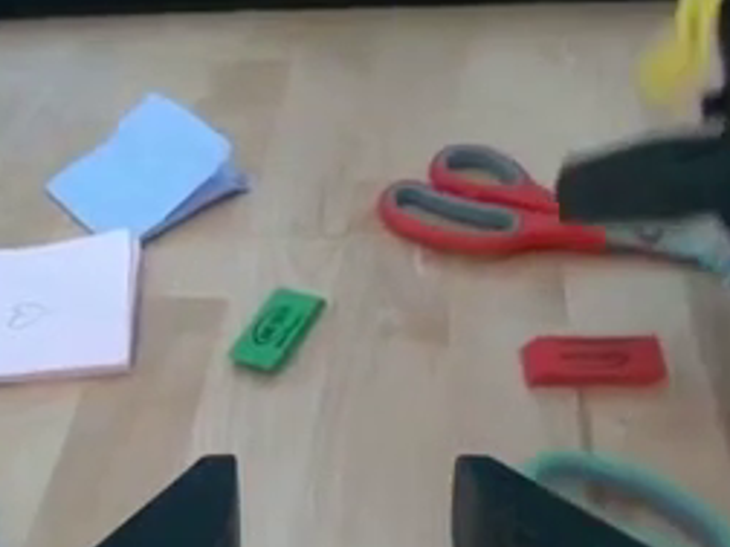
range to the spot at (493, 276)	40 centimetres
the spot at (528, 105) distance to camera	51 centimetres
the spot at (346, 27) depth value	59 centimetres
